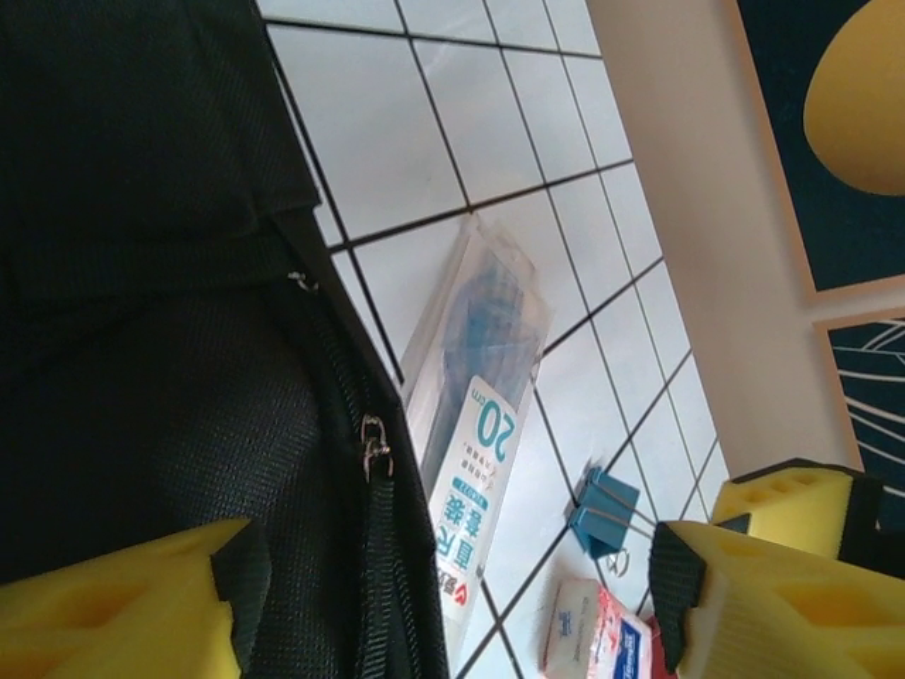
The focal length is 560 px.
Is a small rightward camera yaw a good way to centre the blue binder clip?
yes
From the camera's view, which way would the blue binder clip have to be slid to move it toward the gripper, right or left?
left
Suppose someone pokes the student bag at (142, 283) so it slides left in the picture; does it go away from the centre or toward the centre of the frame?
away from the centre
